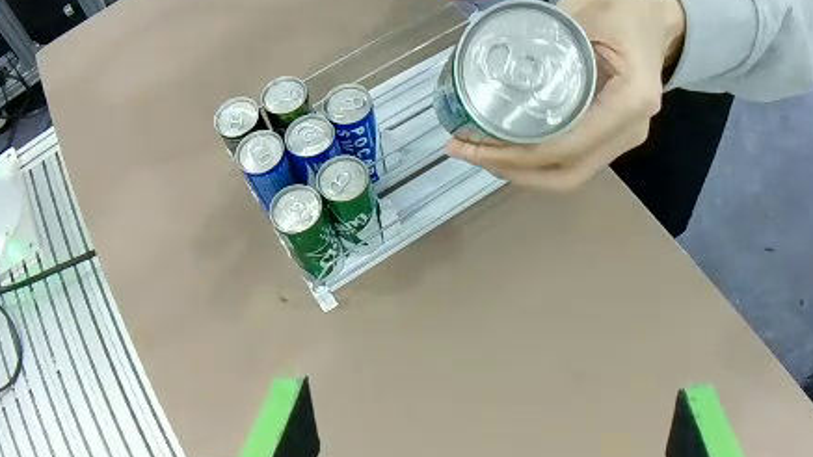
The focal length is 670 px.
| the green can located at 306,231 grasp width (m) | 0.047 |
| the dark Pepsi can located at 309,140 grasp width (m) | 0.051 |
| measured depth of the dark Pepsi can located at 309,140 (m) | 0.657 |
